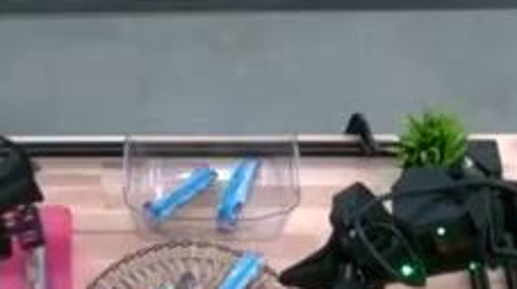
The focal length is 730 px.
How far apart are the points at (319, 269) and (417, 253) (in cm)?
9.8
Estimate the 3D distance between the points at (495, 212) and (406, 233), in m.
0.083
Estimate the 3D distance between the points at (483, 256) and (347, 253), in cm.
13.3
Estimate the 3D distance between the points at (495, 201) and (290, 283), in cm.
22.0
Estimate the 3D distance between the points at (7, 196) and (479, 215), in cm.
50.8
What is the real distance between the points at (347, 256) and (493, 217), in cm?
15.4
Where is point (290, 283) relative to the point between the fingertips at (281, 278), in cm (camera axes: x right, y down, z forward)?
0.8, 0.5, -0.9
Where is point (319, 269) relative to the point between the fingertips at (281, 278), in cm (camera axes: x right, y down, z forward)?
3.3, -1.1, -4.4
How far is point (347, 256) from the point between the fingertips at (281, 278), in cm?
7.5
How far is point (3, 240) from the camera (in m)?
0.952
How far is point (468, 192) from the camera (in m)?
0.603
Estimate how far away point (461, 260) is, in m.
0.672
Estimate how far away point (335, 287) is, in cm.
68.0
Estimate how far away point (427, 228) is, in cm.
61.8
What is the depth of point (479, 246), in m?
0.664
